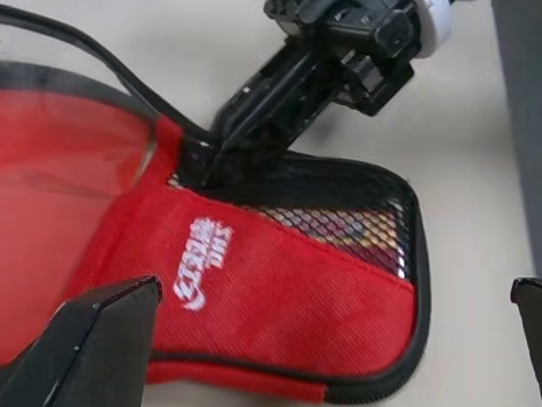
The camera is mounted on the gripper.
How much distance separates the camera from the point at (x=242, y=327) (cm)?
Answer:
roughly 18.9 centimeters
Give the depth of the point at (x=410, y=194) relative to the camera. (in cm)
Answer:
roughly 24.1 centimeters
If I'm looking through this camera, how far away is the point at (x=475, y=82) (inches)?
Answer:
roughly 13.1 inches
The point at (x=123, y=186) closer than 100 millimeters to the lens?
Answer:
no
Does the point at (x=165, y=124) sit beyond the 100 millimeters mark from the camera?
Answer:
yes
